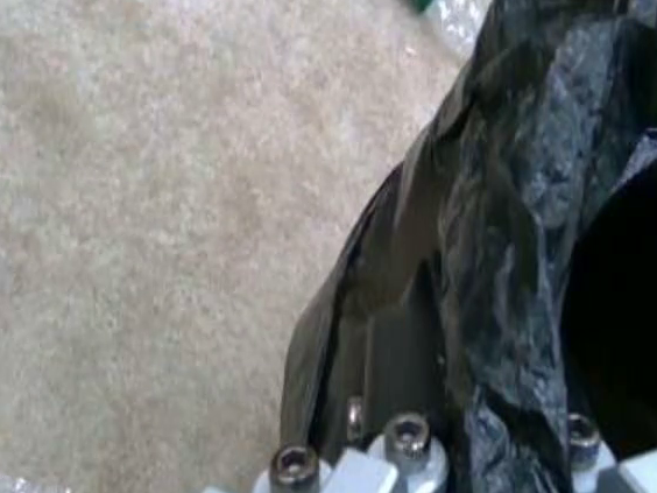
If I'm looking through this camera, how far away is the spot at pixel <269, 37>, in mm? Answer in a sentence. The spot at pixel <269, 37> has a depth from the camera of 513 mm.
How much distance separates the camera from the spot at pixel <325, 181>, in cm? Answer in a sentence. Along the camera's viewing axis, the spot at pixel <325, 181> is 47.8 cm out.
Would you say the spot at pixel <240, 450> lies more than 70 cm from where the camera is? nope
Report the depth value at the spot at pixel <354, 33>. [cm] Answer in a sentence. Seen from the camera, the spot at pixel <354, 33> lies at a depth of 57.2 cm.
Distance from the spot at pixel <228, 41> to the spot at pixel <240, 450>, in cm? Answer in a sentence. The distance of the spot at pixel <240, 450> from the spot at pixel <228, 41> is about 25.8 cm.
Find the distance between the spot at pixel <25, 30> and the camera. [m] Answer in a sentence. The spot at pixel <25, 30> lies at roughly 0.410 m from the camera.
